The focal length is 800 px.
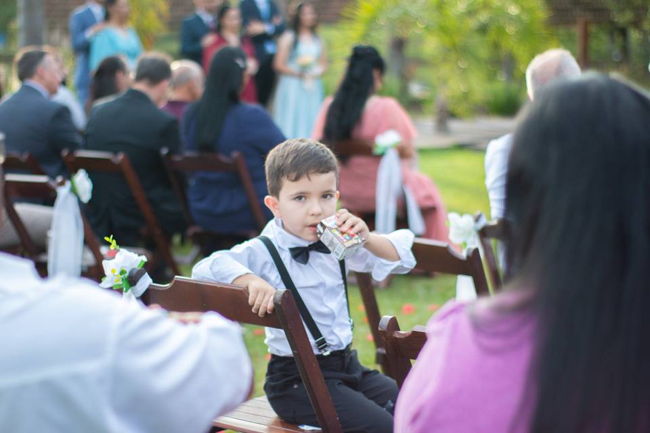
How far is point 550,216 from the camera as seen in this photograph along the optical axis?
1.31 m

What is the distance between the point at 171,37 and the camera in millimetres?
20953

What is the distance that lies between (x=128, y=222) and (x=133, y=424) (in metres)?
4.45

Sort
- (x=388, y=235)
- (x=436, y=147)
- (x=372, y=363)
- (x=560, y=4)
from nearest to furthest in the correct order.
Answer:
(x=388, y=235), (x=372, y=363), (x=436, y=147), (x=560, y=4)

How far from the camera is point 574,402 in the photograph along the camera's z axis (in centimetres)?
128

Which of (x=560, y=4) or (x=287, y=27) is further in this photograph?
(x=560, y=4)

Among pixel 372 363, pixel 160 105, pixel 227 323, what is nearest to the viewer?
pixel 227 323

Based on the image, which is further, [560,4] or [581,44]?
[560,4]

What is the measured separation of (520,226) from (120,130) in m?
4.80

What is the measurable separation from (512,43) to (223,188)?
7.92 meters

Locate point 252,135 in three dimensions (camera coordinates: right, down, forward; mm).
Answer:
(-518, -576, 5691)

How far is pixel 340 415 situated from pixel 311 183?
813mm

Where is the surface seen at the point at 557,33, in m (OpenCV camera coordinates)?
(5.13, -4.04, 17.66)

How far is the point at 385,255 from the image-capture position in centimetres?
293

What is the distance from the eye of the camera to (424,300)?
573 centimetres

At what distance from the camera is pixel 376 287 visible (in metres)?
6.07

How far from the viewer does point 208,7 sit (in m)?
9.76

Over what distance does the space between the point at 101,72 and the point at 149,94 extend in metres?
1.14

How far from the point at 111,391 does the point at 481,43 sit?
11.9 metres

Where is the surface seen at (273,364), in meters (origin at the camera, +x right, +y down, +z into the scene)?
(-0.19, 0.54, 2.91)

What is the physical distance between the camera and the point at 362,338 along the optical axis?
493cm

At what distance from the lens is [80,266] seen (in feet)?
15.7

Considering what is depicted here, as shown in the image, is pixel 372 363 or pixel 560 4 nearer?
pixel 372 363
